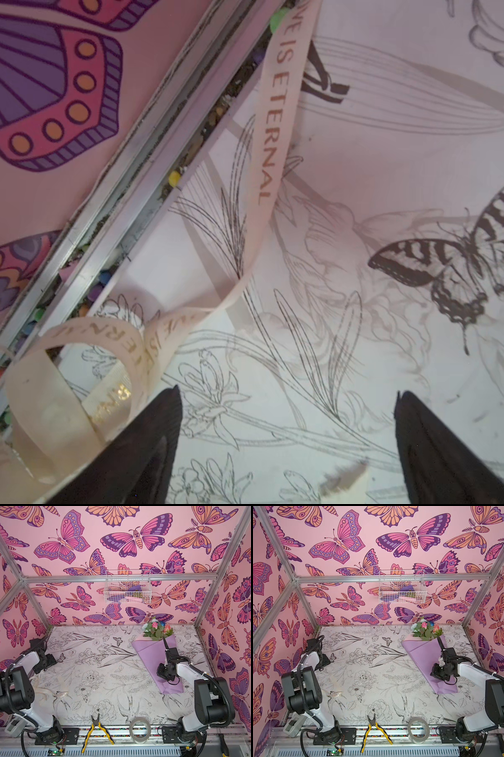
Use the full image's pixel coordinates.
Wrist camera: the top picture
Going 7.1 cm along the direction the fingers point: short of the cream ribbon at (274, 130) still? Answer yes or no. yes
